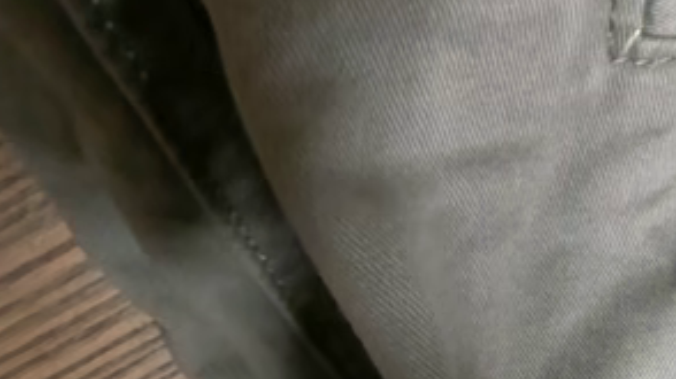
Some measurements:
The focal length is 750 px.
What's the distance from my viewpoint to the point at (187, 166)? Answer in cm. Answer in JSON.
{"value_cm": 11.5}
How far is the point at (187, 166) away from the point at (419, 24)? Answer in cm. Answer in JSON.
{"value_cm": 4.0}
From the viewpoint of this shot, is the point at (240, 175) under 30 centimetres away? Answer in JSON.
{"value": true}
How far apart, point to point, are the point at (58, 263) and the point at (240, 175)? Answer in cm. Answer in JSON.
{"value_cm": 2.8}
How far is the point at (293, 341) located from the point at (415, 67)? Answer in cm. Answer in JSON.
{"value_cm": 5.2}
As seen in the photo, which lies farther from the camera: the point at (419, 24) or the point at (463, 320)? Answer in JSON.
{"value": "point at (463, 320)"}
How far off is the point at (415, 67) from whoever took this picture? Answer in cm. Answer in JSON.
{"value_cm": 11.6}
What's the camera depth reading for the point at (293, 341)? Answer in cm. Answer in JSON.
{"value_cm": 13.3}
